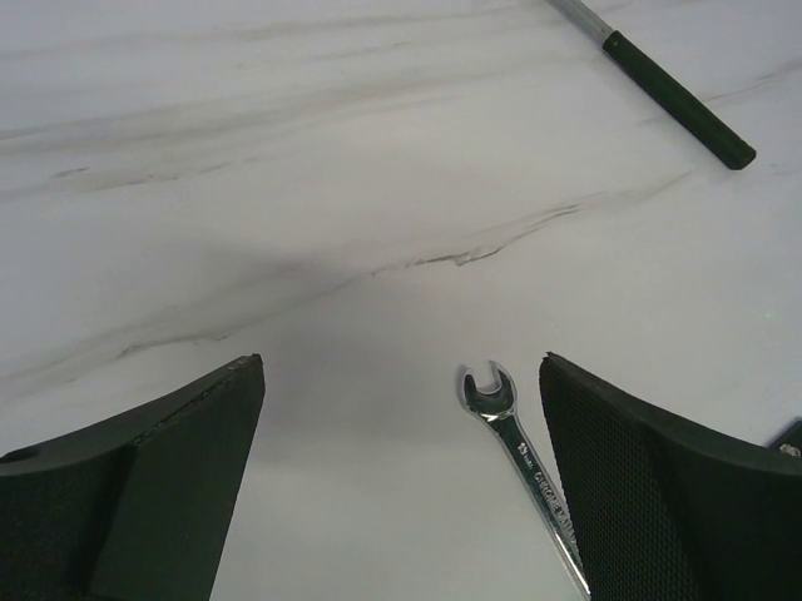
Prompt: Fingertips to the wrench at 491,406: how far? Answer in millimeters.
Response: About 115 millimeters straight-line.

